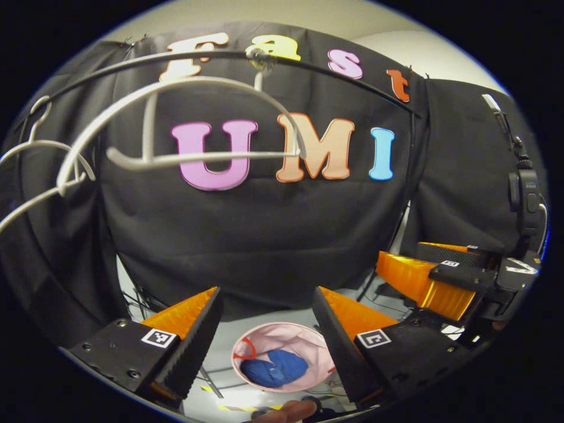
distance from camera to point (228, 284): 77.1 cm
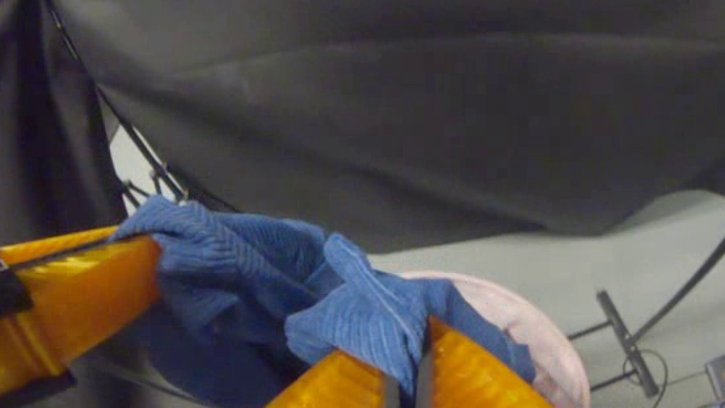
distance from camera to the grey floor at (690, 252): 103.3 cm
